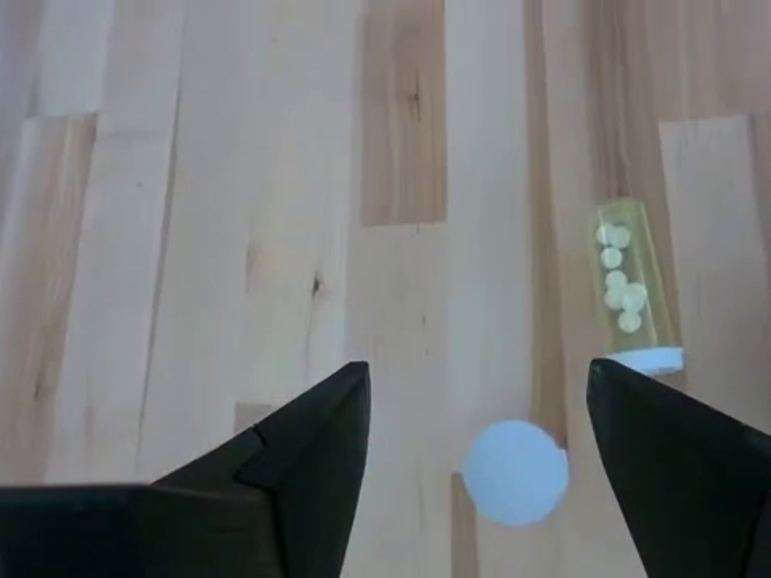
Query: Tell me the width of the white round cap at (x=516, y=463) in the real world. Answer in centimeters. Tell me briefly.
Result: Best guess: 2.6 cm.
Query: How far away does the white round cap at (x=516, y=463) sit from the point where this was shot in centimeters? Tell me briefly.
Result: Somewhere near 13.3 cm.
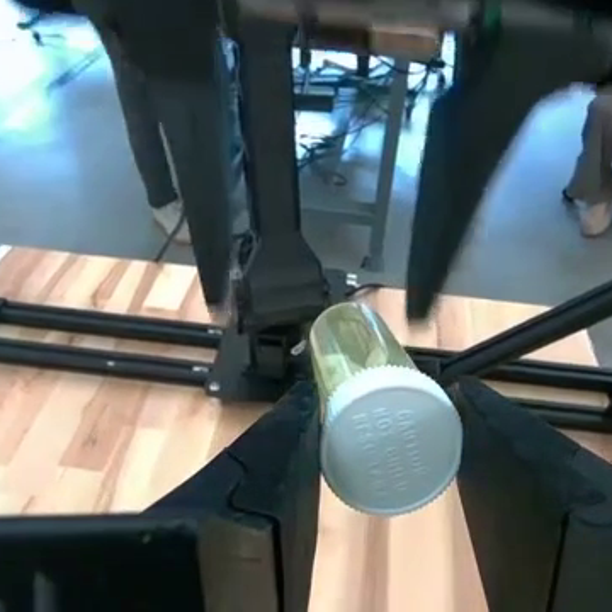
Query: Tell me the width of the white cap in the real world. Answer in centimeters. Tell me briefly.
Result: Best guess: 2.4 cm.
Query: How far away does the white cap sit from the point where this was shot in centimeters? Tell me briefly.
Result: Somewhere near 9.5 cm.
